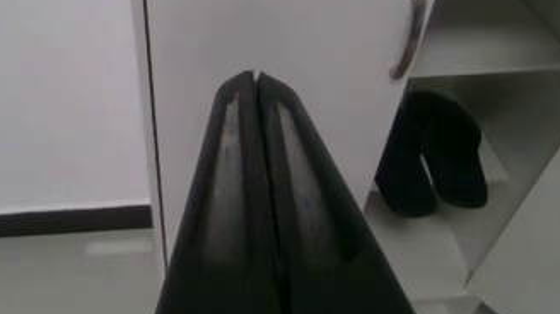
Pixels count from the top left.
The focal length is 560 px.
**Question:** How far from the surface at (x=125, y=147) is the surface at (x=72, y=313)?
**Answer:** About 280 millimeters

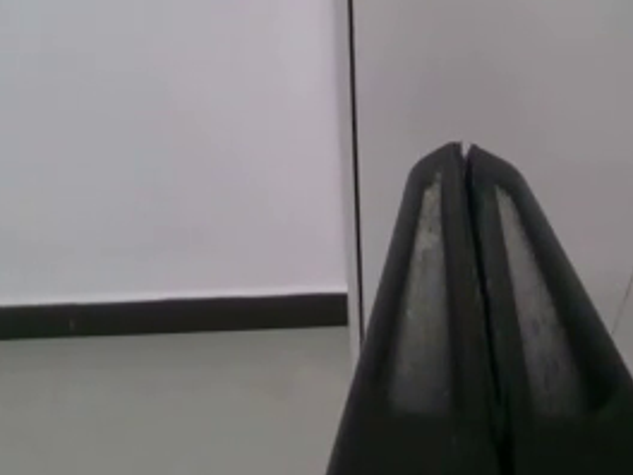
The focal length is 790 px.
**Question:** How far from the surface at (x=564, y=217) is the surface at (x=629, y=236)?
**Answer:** About 61 millimeters

